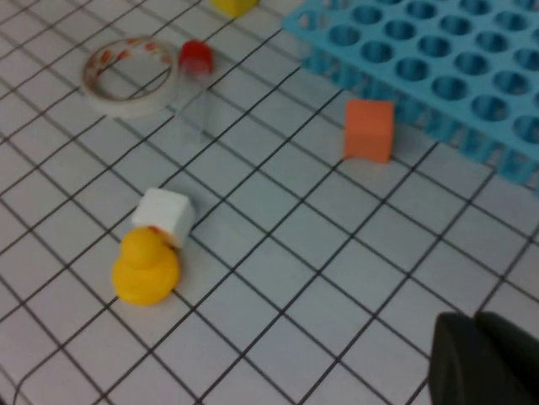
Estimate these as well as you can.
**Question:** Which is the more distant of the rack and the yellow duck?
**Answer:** the rack

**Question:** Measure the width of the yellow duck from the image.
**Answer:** 4.5 cm

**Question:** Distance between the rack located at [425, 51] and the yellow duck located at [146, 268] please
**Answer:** 30.0 cm

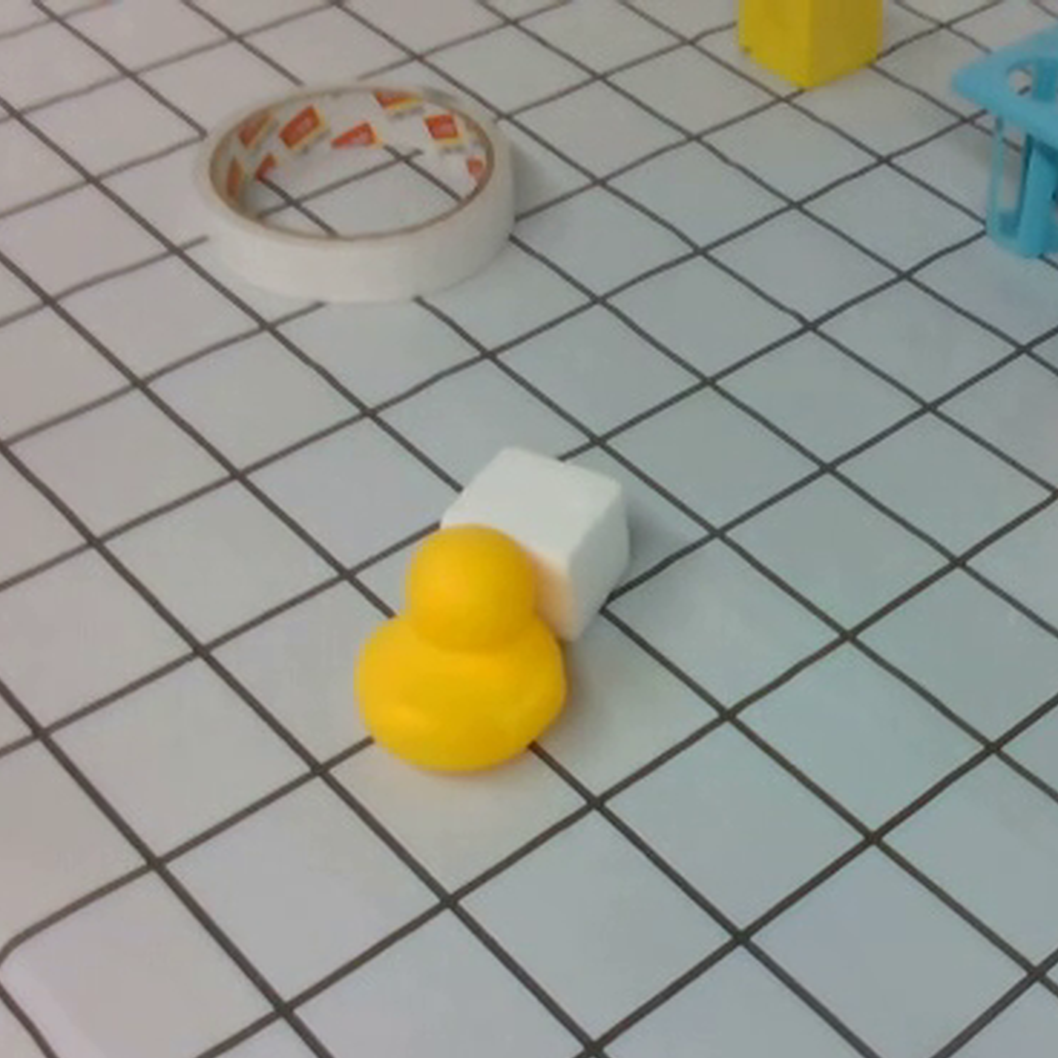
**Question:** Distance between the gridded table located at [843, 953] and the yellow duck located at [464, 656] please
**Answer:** 10.7 cm

